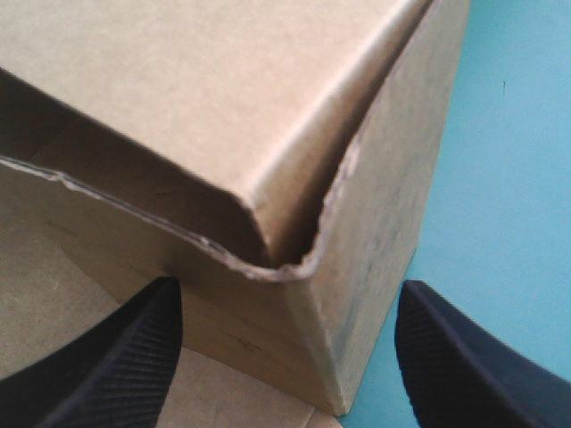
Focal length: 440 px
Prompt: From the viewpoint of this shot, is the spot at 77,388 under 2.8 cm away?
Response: No

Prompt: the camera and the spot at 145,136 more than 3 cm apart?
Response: Yes

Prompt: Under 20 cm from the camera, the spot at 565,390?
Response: Yes

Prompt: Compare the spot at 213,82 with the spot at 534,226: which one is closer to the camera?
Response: The spot at 213,82.

